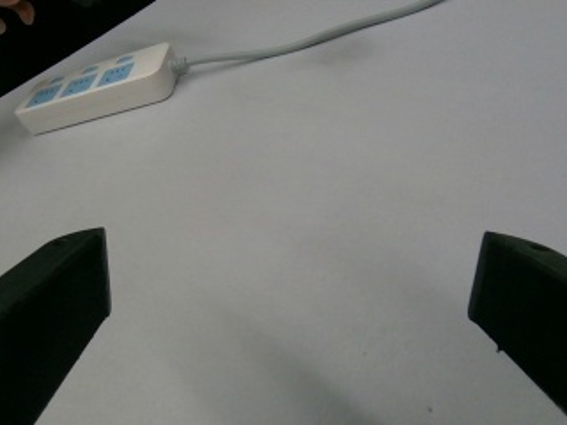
Range to pixel (551, 112)?
A) 22.4 centimeters
B) 36.0 centimeters
A
As seen in the photo, which lies farther from the camera: pixel (546, 298) or the power strip located at (94, 84)?
A) pixel (546, 298)
B) the power strip located at (94, 84)
B
How far away does pixel (271, 170) sit from the point where this was shot?
A) 2.6 centimeters
B) 11.8 centimeters
C) 25.1 centimeters
D) 5.5 centimeters
C
What distance separates pixel (133, 135) from the camera?
A) 16.0 centimeters
B) 66.3 centimeters
C) 32.6 centimeters
D) 7.9 centimeters
C
